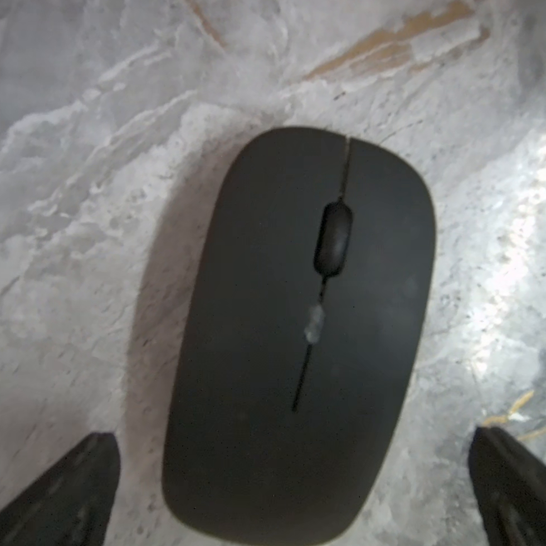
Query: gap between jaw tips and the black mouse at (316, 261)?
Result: My estimate: 4.4cm.
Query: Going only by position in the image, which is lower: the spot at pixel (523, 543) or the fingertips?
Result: The spot at pixel (523, 543) is lower in the image.
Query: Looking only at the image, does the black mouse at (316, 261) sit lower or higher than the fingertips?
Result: The black mouse at (316, 261) is higher in the image.
